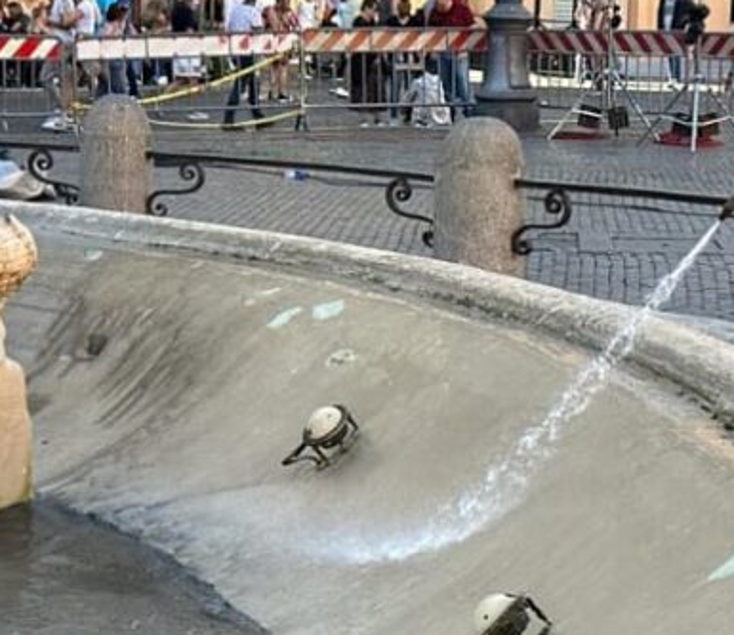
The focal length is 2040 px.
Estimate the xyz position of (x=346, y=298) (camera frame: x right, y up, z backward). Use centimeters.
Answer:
(-7, 6, -651)

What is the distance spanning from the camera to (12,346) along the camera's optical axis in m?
7.52

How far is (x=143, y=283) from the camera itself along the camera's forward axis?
23.8 feet

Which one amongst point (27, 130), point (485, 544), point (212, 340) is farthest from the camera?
point (27, 130)

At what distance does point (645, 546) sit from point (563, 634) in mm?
248

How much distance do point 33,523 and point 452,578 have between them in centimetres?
159

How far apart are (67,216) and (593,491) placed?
380cm

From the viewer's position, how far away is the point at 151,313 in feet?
23.4

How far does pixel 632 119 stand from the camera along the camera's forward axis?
75.9 ft

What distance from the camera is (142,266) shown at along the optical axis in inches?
289

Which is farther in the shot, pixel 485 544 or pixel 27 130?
pixel 27 130

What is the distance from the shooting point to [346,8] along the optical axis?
28437mm

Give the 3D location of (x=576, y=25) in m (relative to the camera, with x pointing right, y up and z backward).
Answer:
(3.29, 4.58, -32.04)

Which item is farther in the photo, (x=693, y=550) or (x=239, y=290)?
(x=239, y=290)

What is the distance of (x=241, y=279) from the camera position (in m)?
6.95

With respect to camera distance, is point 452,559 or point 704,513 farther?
point 452,559

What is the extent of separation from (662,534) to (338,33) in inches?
706

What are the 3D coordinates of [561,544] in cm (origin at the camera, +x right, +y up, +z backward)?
(44, -52, -464)

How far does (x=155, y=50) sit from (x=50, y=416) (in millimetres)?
13638

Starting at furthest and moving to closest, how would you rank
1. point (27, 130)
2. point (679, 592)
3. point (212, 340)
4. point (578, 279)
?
point (27, 130), point (578, 279), point (212, 340), point (679, 592)

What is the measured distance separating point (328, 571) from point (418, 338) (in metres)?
0.89

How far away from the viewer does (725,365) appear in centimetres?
486

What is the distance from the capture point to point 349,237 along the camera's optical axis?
507 inches
